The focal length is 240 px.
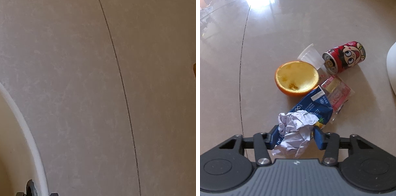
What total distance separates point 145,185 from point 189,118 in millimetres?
195

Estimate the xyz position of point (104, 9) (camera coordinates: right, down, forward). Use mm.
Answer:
(25, -207, 537)

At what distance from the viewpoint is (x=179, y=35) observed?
610mm

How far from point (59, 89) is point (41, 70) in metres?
0.047

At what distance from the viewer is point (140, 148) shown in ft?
1.451

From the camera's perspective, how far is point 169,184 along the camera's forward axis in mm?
443

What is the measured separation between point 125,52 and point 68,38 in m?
0.126

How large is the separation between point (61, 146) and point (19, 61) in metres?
0.170

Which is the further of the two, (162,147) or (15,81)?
(162,147)

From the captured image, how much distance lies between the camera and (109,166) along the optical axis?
1.332 feet

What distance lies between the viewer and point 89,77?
45.3cm

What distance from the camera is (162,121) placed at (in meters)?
0.485

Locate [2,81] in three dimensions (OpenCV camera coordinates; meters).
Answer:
(-0.163, -0.031, 0.388)

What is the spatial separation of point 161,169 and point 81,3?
39.3cm

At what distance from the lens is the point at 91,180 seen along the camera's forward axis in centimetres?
38.6

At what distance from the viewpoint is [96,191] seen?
38.2 cm

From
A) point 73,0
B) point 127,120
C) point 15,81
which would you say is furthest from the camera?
point 73,0

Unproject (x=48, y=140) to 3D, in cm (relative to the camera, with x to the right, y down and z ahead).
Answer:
(-8.1, 6.9, 38.1)

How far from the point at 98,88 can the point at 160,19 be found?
0.302 m

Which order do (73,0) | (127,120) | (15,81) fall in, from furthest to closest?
(73,0) > (127,120) > (15,81)

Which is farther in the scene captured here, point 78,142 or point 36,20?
point 36,20

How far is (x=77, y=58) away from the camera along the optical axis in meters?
0.459

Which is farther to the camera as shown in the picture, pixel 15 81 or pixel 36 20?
pixel 36 20
